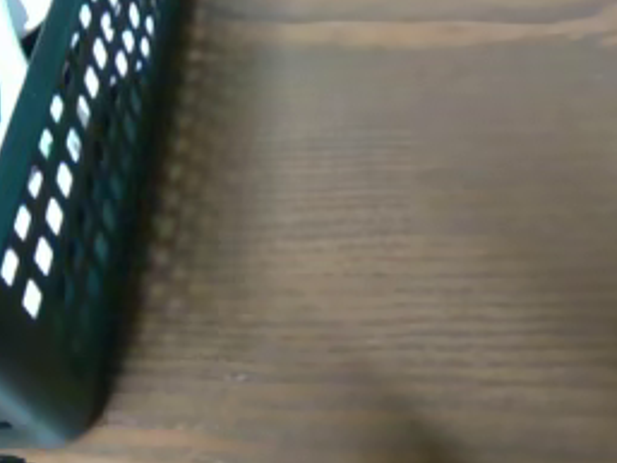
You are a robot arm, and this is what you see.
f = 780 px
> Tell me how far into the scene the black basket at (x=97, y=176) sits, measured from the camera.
Its depth is about 227 mm.
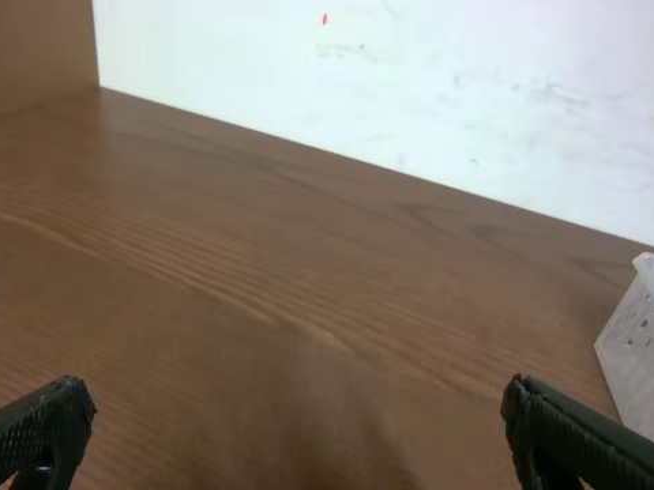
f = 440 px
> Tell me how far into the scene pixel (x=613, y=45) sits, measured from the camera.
Its depth is about 482 mm.
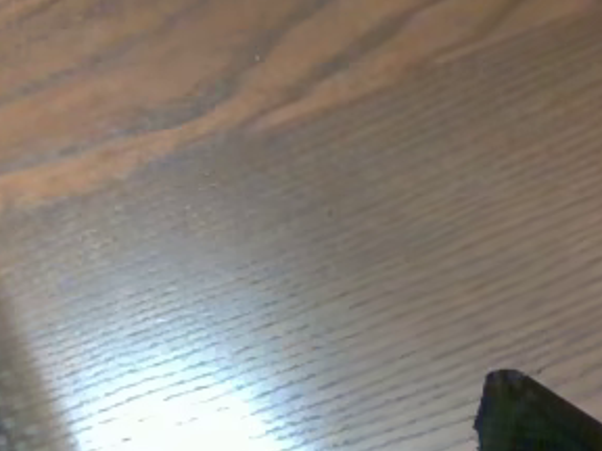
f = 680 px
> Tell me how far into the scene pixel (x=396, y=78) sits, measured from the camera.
Its depth is about 271 mm.
